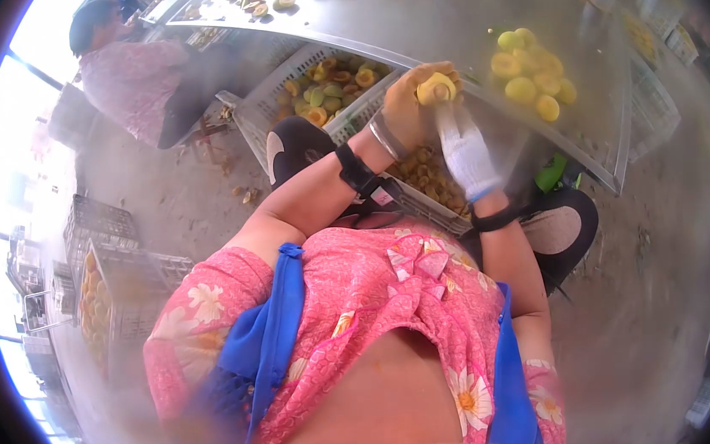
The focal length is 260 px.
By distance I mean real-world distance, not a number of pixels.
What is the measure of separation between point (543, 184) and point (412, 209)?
42.9 centimetres

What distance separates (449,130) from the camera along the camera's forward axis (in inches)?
12.39

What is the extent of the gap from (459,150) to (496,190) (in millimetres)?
76

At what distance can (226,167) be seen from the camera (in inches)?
40.48

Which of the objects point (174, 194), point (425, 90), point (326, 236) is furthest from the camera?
point (174, 194)

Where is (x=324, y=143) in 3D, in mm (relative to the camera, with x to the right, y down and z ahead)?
(-63, -158, 510)

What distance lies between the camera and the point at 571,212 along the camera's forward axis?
0.973ft

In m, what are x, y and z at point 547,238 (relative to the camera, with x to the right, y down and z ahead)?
(0.295, 0.030, 0.318)

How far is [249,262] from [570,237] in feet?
1.408

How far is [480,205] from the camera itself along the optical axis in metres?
0.317

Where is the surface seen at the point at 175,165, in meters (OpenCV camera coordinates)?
(-0.976, -0.287, 1.130)

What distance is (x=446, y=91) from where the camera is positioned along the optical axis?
0.331 m

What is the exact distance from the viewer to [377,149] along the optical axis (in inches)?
13.38

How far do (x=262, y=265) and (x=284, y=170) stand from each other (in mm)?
299

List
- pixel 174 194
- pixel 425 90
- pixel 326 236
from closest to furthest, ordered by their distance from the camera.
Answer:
pixel 326 236 → pixel 425 90 → pixel 174 194

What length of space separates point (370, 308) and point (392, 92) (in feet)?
0.884

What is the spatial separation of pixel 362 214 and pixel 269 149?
246mm

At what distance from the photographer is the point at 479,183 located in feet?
1.019

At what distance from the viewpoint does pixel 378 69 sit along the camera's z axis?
0.744 meters

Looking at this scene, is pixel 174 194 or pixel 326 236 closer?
pixel 326 236

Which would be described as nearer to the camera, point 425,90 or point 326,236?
point 326,236

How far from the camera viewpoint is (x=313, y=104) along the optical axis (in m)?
0.690
